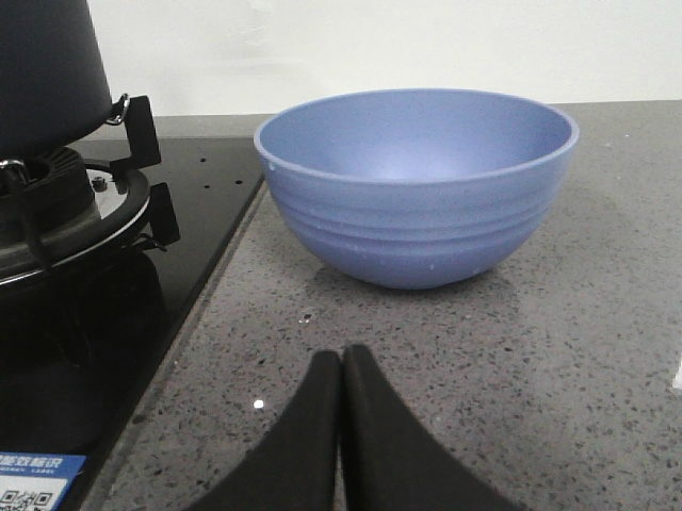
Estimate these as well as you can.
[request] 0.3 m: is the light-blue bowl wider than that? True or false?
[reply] False
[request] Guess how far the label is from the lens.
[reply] About 0.166 m
